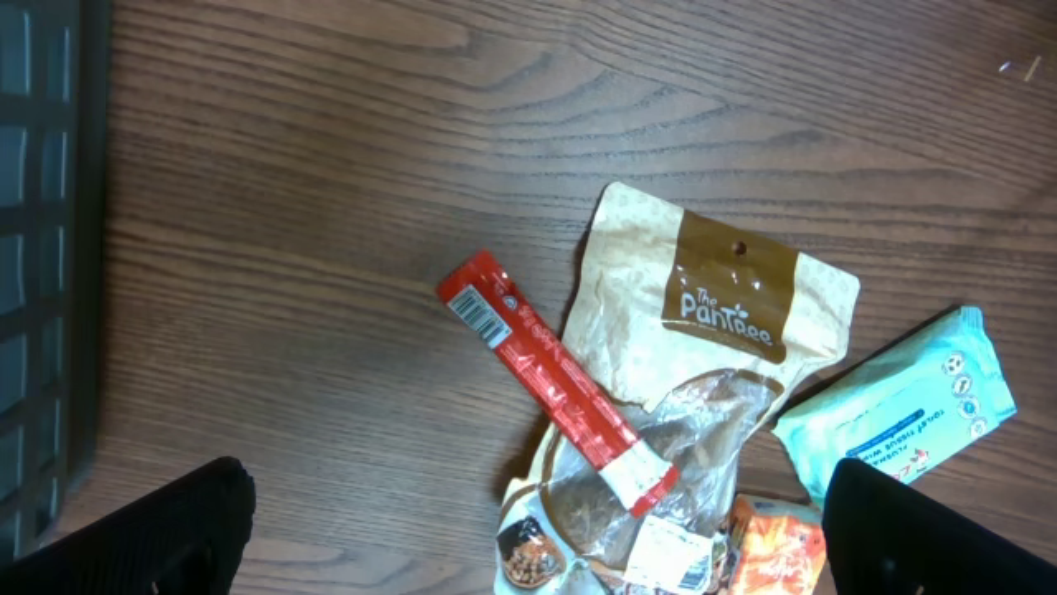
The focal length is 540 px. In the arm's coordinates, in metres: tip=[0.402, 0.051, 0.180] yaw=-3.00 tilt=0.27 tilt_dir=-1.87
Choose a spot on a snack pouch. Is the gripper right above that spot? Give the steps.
Snack pouch: at (710, 316)
Spot straight below the gripper: (488, 291)
Gap right in the image ≈ 0.109 m
Gap up in the image ≈ -0.010 m
Image right, in the arm's axes = (cos(yaw), sin(yaw)) = (cos(-3.00), sin(-3.00)) = (-0.990, -0.141)
Image up, in the arm's axes = (-sin(yaw), cos(yaw)) = (0.141, -0.990)
Move = gap right · image right + gap up · image up = 0.109 · (-0.990, -0.141) + (-0.010) · (0.141, -0.990) = (-0.109, -0.005) m
New position = tip + move = (0.402, 0.051) + (-0.109, -0.005) = (0.293, 0.046) m
Distance to move = √((-0.109)² + (-0.005)²) = 0.109 m
Lined up (within 0.02 m)? 0.109 ≥ 0.02, so no
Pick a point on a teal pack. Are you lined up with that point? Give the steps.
Teal pack: at (922, 399)
Spot straight below the gripper: (488, 291)
Gap right in the image ≈ 0.237 m
Gap up in the image ≈ -0.061 m
Image right, in the arm's axes = (cos(yaw), sin(yaw)) = (cos(-3.00), sin(-3.00)) = (-0.990, -0.141)
Image up, in the arm's axes = (-sin(yaw), cos(yaw)) = (0.141, -0.990)
Move = gap right · image right + gap up · image up = 0.237 · (-0.990, -0.141) + (-0.061) · (0.141, -0.990) = (-0.243, 0.027) m
New position = tip + move = (0.402, 0.051) + (-0.243, 0.027) = (0.159, 0.078) m
Distance to move = √((-0.243)² + 0.027²) = 0.244 m
Lined up (within 0.02 m)? 0.244 ≥ 0.02, so no
